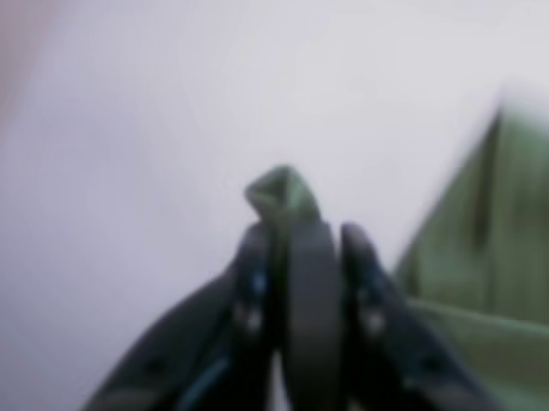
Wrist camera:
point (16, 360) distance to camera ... 29.7 centimetres
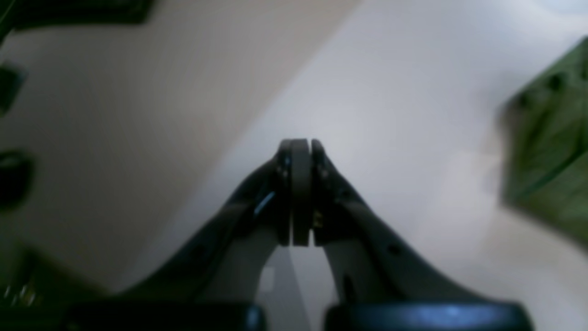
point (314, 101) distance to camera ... 22.1 centimetres
